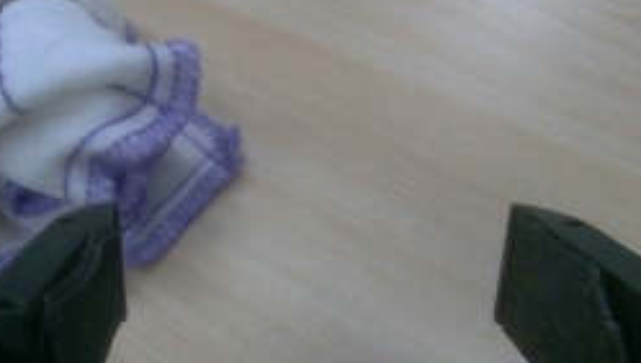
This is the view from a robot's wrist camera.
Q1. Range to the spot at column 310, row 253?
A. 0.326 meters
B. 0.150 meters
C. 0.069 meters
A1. B. 0.150 meters

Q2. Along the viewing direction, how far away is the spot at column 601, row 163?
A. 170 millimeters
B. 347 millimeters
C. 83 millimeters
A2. A. 170 millimeters

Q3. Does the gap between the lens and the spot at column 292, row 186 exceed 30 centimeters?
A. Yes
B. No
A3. B. No

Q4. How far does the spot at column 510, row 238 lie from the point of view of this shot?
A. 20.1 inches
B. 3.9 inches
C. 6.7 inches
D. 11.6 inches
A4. B. 3.9 inches

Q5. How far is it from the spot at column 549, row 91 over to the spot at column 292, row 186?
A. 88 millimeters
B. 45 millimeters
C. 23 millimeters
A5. A. 88 millimeters

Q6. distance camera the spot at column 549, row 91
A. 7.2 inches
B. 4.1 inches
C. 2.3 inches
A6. A. 7.2 inches

